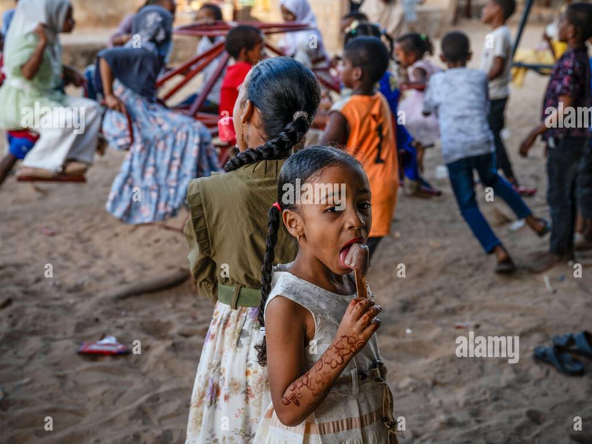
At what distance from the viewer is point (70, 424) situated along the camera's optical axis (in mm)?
3190

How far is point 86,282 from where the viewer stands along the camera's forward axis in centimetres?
479

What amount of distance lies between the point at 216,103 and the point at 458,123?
7.11 feet

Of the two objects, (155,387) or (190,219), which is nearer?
(190,219)

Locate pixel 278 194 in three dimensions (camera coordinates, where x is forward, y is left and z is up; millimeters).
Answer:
(1662, 40, 64)

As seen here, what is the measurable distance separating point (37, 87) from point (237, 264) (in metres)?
3.89

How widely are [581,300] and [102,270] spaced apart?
3.19 meters

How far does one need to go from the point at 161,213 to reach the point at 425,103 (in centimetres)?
201

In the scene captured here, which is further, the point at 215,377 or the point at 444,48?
the point at 444,48

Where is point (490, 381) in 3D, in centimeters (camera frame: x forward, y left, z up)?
(355, -98, -80)

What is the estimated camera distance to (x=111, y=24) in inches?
497

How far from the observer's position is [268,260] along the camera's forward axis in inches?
67.3

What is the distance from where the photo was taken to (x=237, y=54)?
4.18 metres

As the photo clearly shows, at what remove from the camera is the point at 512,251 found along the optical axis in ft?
17.2

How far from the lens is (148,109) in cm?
506

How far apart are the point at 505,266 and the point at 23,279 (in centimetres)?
323

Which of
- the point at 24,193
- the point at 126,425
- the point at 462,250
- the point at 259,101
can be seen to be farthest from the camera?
the point at 24,193

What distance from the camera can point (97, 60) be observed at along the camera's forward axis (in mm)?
4982

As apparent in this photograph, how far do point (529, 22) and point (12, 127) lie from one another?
15.3 m

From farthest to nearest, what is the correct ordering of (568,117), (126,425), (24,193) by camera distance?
1. (24,193)
2. (568,117)
3. (126,425)

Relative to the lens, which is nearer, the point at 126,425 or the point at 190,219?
the point at 190,219

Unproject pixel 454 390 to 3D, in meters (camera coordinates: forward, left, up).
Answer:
(3.49, -0.78, -0.83)

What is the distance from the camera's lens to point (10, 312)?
4251 millimetres
